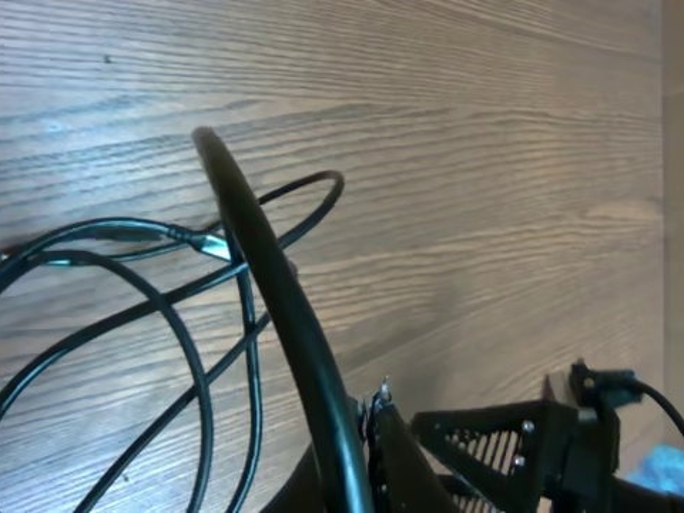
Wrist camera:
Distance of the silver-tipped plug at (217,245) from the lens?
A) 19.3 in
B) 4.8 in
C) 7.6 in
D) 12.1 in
D
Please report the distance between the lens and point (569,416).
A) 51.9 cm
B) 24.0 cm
B
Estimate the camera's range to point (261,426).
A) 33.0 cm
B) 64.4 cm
A
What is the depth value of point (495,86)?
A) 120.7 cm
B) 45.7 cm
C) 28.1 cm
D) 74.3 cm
B
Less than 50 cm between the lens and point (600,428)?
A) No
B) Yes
B
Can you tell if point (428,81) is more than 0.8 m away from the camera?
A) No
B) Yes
A
